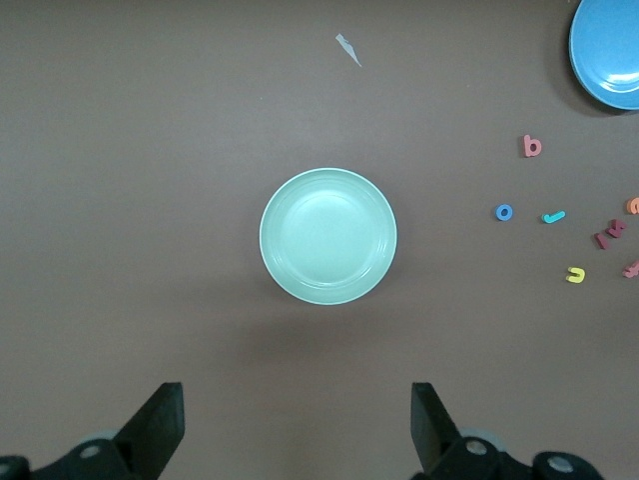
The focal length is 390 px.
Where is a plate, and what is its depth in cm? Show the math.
Location: (326, 227)
Endpoints: (327, 168), (327, 304)
Apparent span = 304 - 168 = 136 px
Real span ≈ 19.7 cm
Depth = focal length × real span / apparent span = 390 × 19.7 / 136 = 56.5 cm
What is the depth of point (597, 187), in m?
0.591
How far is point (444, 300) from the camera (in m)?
0.604
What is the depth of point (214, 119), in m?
0.550
